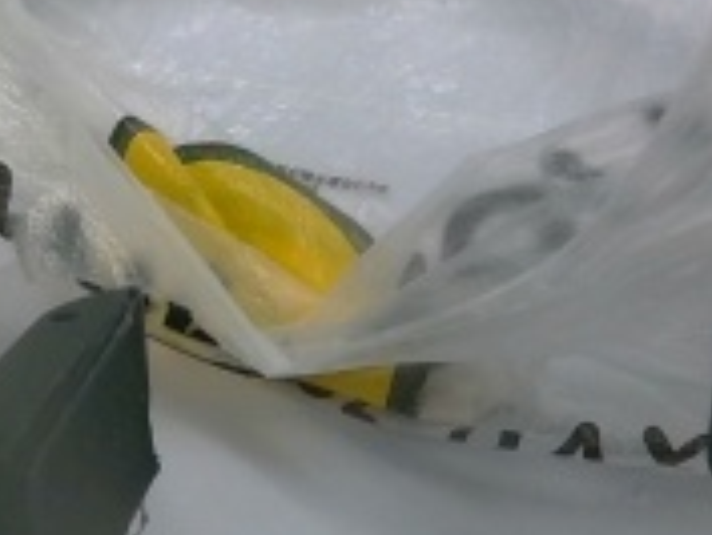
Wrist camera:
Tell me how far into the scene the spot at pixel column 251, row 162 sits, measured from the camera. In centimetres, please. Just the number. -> 20.4
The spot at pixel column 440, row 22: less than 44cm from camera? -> yes
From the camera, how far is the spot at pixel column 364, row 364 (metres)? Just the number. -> 0.156
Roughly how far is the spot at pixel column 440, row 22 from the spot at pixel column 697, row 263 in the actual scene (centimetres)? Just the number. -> 15.5
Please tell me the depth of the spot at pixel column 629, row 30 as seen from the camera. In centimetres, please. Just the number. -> 24.7
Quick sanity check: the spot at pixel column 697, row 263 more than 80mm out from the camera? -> yes
